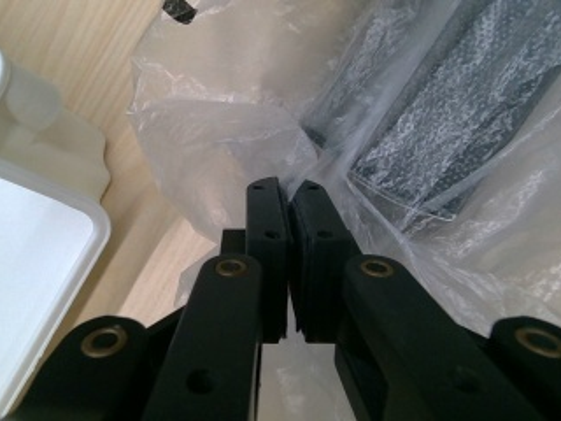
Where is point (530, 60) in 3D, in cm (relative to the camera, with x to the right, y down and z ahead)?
(8.4, -5.1, 13.3)

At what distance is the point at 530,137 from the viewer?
13.2cm

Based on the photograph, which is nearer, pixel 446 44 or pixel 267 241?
pixel 267 241

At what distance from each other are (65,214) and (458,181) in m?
0.181

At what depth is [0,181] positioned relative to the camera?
204mm

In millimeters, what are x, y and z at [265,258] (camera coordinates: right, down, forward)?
(-3, 11, 83)

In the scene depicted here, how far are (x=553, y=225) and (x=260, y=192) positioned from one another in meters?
0.094

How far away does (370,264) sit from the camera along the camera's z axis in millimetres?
79

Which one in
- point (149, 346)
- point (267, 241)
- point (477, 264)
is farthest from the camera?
point (477, 264)

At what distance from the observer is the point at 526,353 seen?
0.195 feet

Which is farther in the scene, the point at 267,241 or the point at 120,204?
the point at 120,204

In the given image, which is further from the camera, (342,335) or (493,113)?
(493,113)

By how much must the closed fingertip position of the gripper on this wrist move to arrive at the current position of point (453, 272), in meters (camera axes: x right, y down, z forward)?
(0.053, 0.014, 0.014)

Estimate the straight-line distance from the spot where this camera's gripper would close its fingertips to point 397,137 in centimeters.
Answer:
5.8

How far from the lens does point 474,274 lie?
0.126 metres

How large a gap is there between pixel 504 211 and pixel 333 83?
77mm

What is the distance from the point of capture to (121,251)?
17.8 cm

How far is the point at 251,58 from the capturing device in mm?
152

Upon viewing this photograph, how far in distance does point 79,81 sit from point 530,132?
21.2cm

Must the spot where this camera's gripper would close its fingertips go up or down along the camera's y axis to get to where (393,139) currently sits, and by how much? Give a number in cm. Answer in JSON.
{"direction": "up", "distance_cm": 3.2}

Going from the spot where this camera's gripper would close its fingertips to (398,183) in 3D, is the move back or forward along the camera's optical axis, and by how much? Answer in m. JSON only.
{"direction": "forward", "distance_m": 0.025}

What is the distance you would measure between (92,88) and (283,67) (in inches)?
4.46

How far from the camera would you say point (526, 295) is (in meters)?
0.120

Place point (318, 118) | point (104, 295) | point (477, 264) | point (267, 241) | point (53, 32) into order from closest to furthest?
1. point (267, 241)
2. point (477, 264)
3. point (318, 118)
4. point (104, 295)
5. point (53, 32)

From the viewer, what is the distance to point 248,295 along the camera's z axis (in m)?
0.067

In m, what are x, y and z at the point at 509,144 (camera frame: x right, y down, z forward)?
(0.077, -0.022, 0.133)

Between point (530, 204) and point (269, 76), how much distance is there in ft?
0.341
